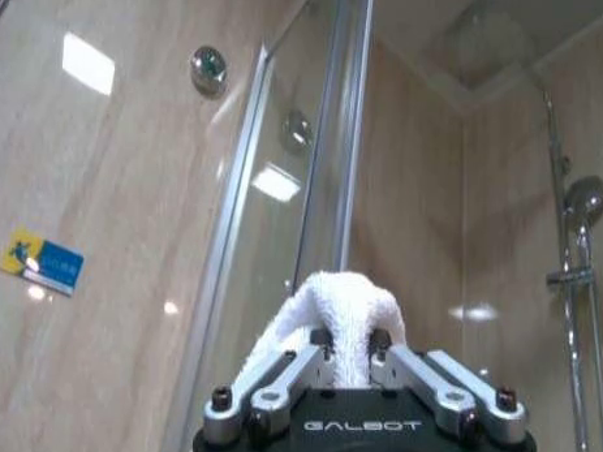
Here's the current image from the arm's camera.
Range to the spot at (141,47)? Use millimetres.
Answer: Maybe 1020 mm.
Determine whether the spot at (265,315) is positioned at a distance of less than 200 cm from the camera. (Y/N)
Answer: Y
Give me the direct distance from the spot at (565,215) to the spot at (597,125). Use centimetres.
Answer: Roughly 23.2 cm in a straight line.
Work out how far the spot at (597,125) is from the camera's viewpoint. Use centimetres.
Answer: 116.7 cm.
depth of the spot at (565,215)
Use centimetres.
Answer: About 113.8 cm from the camera.
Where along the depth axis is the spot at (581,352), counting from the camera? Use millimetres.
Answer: Looks like 1031 mm.
